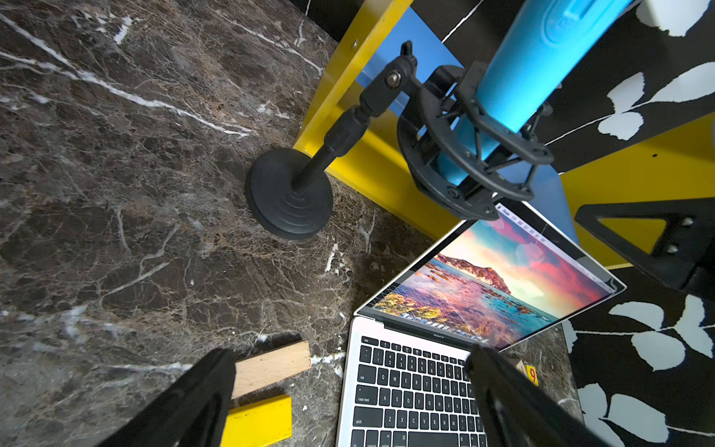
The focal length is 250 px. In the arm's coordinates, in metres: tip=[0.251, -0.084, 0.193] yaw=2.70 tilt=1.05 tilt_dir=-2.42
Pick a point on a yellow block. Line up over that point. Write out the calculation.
Yellow block: at (259, 424)
Where the gripper would land: (238, 351)
Gap right in the picture ≈ 0.023 m
Gap up in the picture ≈ -0.051 m
Picture right, in the arm's axes = (cos(yaw), sin(yaw)) = (cos(2.70), sin(2.70)) = (-0.904, 0.427)
Picture up, in the arm's axes = (-sin(yaw), cos(yaw)) = (-0.427, -0.904)
Move = gap right × picture right + gap up × picture up = 0.023 × (-0.904, 0.427) + (-0.051) × (-0.427, -0.904) = (0.001, 0.056) m
New position = tip + move = (0.251, -0.084) + (0.001, 0.056) = (0.252, -0.028) m
Distance to move = √(0.001² + 0.056²) = 0.056 m
Lined up to begin with (within 0.02 m)? 0.056 ≥ 0.02, so no
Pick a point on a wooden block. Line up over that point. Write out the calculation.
Wooden block: at (272, 367)
Where the gripper would land: (238, 351)
Gap right in the picture ≈ 0.029 m
Gap up in the picture ≈ -0.012 m
Picture right, in the arm's axes = (cos(yaw), sin(yaw)) = (cos(2.70), sin(2.70)) = (-0.904, 0.427)
Picture up, in the arm's axes = (-sin(yaw), cos(yaw)) = (-0.427, -0.904)
Move = gap right × picture right + gap up × picture up = 0.029 × (-0.904, 0.427) + (-0.012) × (-0.427, -0.904) = (-0.021, 0.023) m
New position = tip + move = (0.251, -0.084) + (-0.021, 0.023) = (0.230, -0.061) m
Distance to move = √((-0.021)² + 0.023²) = 0.031 m
Lined up to begin with (within 0.02 m)? 0.031 ≥ 0.02, so no
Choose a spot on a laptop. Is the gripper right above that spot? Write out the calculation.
Laptop: at (505, 276)
Where the gripper would land: (238, 351)
Gap right in the picture ≈ 0.229 m
Gap up in the picture ≈ 0.067 m
Picture right, in the arm's axes = (cos(yaw), sin(yaw)) = (cos(2.70), sin(2.70)) = (-0.904, 0.427)
Picture up, in the arm's axes = (-sin(yaw), cos(yaw)) = (-0.427, -0.904)
Move = gap right × picture right + gap up × picture up = 0.229 × (-0.904, 0.427) + 0.067 × (-0.427, -0.904) = (-0.236, 0.037) m
New position = tip + move = (0.251, -0.084) + (-0.236, 0.037) = (0.015, -0.047) m
Distance to move = √((-0.236)² + 0.037²) = 0.239 m
Lined up (within 0.02 m)? 0.239 ≥ 0.02, so no
